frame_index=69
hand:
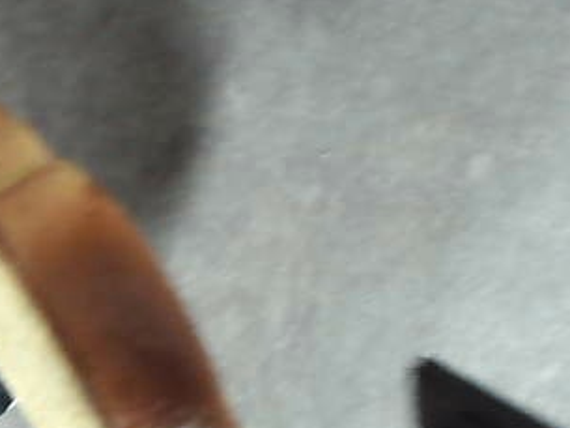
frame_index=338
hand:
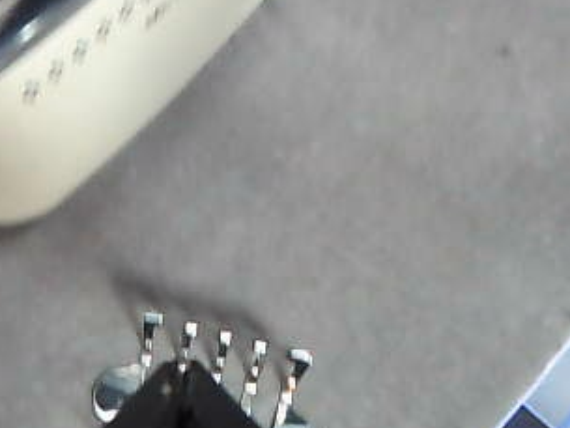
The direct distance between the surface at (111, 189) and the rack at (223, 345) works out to 10.8 cm.
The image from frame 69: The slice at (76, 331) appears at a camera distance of 9.9 cm.
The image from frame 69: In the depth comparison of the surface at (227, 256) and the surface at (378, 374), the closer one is the surface at (227, 256).
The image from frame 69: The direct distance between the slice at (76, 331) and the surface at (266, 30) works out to 17.5 cm.
